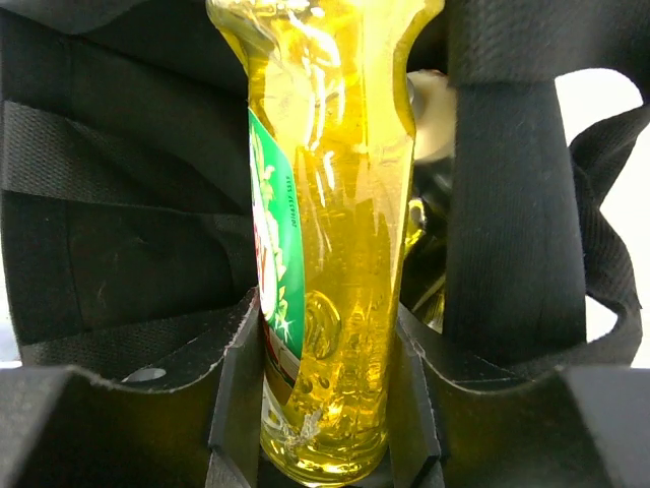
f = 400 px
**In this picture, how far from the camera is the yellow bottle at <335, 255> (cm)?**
I'd estimate 8.9 cm.

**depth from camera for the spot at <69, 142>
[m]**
Around 0.182 m.

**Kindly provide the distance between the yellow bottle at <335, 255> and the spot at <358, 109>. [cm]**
It comes to 3.1 cm.

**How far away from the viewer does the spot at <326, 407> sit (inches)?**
4.1 in, roughly.

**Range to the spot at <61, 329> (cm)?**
Maybe 17.4 cm.

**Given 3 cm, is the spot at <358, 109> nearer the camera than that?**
no

